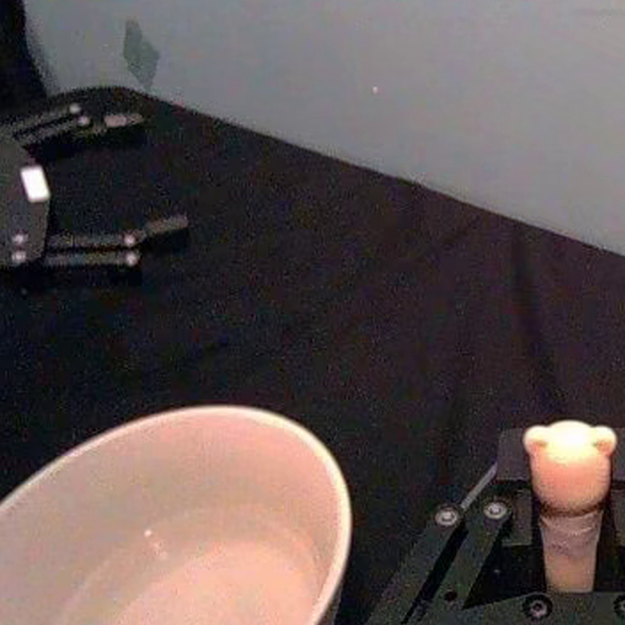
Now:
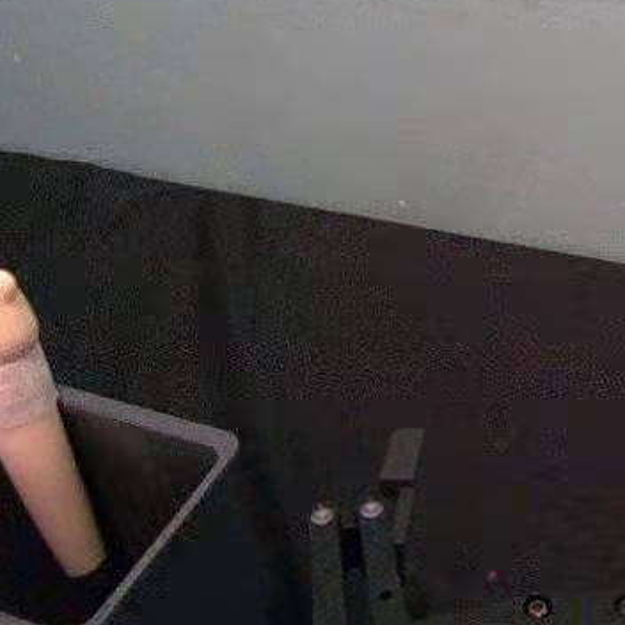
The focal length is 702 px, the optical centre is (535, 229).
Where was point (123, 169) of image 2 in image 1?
[444, 190]
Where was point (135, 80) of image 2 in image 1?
[474, 118]
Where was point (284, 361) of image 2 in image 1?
[604, 402]
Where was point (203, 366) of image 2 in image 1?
[534, 394]
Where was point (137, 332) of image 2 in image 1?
[475, 351]
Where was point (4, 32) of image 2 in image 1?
[373, 67]
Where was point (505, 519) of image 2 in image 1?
out of view
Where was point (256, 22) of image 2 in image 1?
[597, 81]
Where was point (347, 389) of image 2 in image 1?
out of view
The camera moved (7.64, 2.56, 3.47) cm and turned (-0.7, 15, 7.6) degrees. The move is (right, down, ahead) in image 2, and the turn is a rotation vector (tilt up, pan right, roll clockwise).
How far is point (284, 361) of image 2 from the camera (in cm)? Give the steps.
Same point in image 1: (604, 402)
Lens distortion: small
Corrected for the turn = (604, 402) rotated by (0.7, -15, -7.6) degrees = (442, 395)
Parallax in x = 442 - 284 = 158 px
Pixels from centre = 442 - 535 = -93 px
Depth = (focal length * move right - pixels from centre * move ahead) / parallax = (702 * 7.64 - (-93) * 3.47) / 158 = (5363.28 - (-322.71)) / 158 = 5685.99 / 158 = 36.0 cm
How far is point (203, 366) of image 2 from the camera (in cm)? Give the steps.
Same point in image 1: (534, 394)
Lens distortion: small
Corrected for the turn = (534, 394) rotated by (0.7, -15, -7.6) degrees = (369, 401)
Parallax in x = 369 - 203 = 166 px
Pixels from centre = 369 - 535 = -166 px
Depth = (focal length * move right - pixels from centre * move ahead) / parallax = (702 * 7.64 - (-166) * 3.47) / 166 = (5363.28 - (-576.02)) / 166 = 5939.3 / 166 = 35.8 cm
